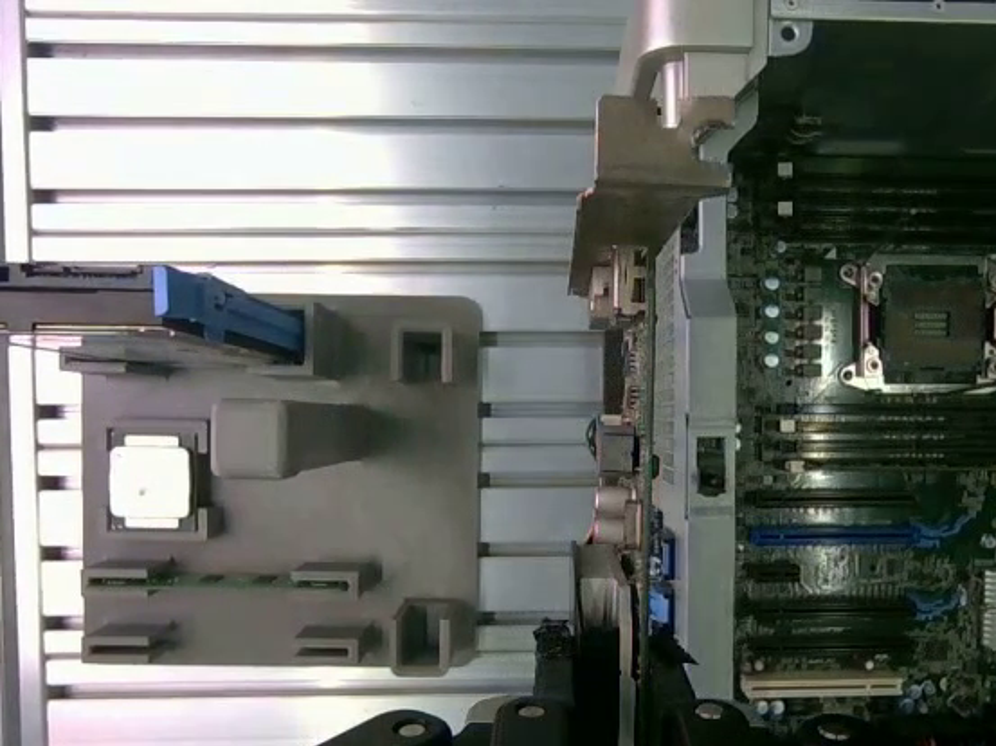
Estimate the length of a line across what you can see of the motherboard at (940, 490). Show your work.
Real size: about 30.6 cm
Opposite edges: (940, 159), (940, 710)
Size in the image = 710 - 159 = 551 px
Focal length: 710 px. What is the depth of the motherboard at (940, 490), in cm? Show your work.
Distance from the camera = focal length * real size / size in the image = 710 * 30.6 / 551 = 39.4 cm
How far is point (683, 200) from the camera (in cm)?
12.2
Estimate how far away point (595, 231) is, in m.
0.136
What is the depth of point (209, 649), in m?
0.393
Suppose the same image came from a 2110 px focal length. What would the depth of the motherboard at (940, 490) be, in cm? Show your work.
Distance from the camera = focal length * real size / size in the image = 2110 * 30.6 / 551 = 117.2 cm
